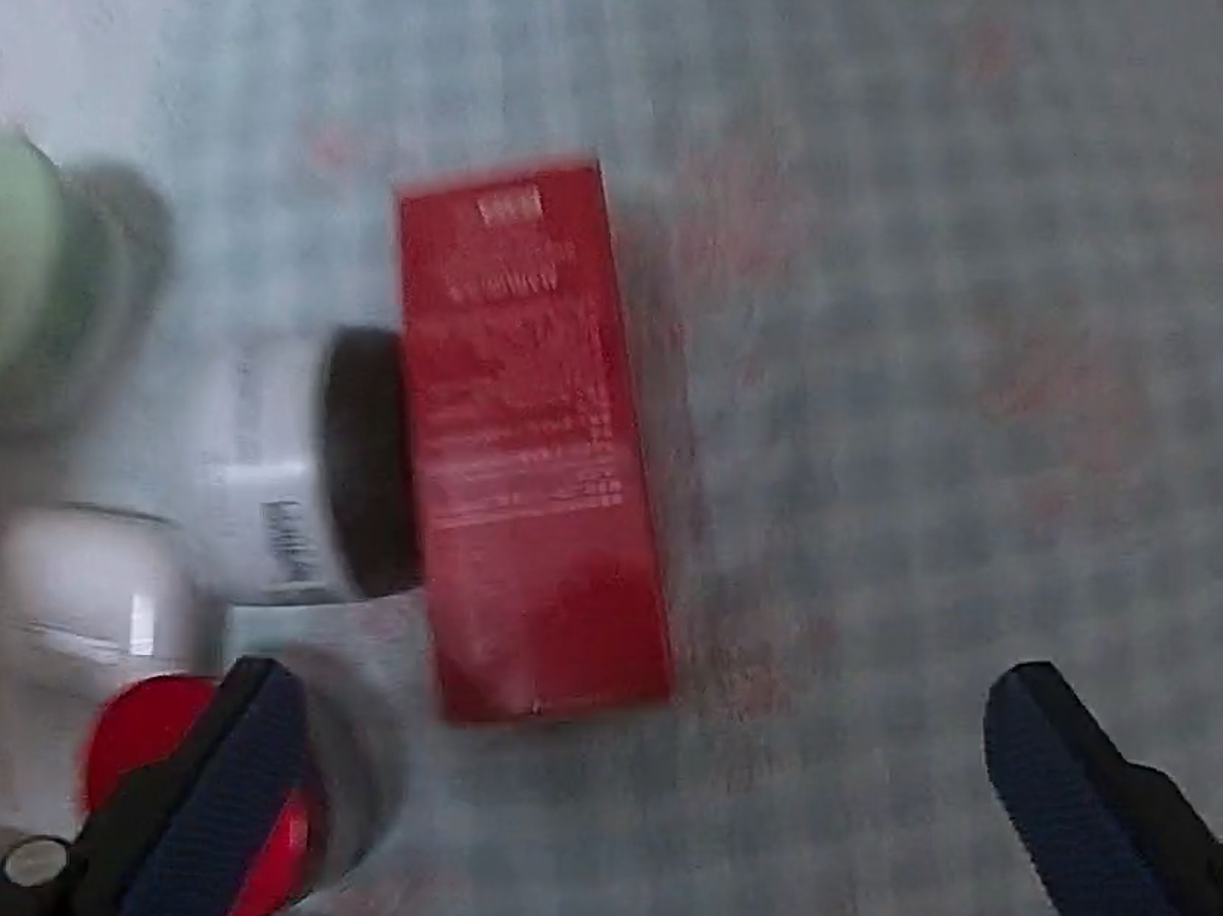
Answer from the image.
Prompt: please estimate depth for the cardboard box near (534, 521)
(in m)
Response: roughly 0.146 m

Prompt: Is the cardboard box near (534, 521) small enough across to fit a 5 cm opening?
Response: yep

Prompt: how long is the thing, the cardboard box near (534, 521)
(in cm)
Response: roughly 9.4 cm

